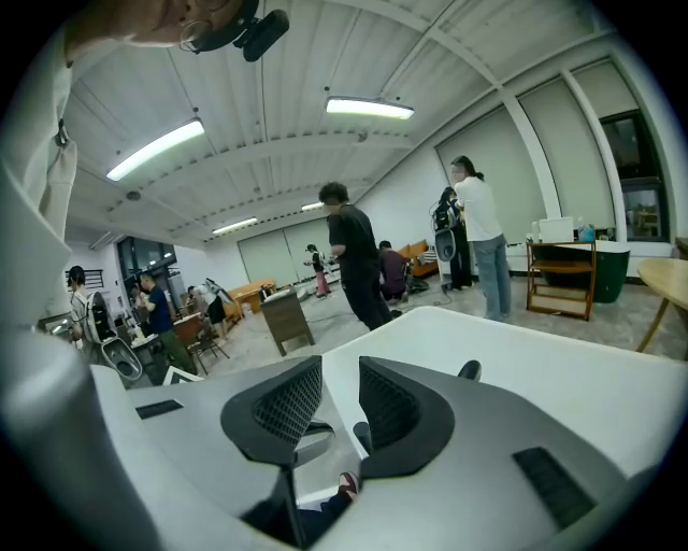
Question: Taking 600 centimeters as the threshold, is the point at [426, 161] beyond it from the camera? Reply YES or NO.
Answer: NO

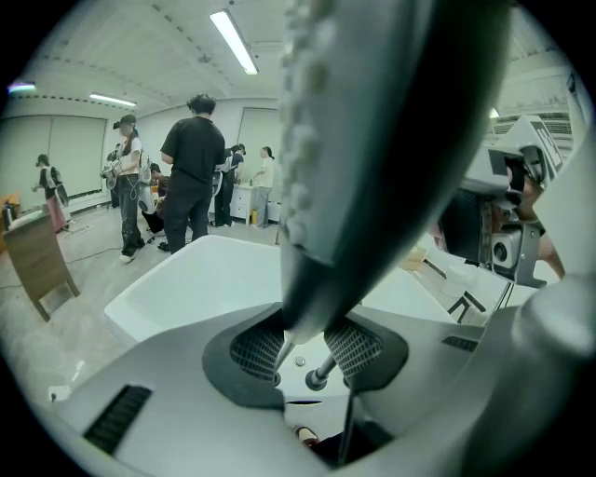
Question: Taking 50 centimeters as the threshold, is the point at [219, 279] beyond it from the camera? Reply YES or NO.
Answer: YES

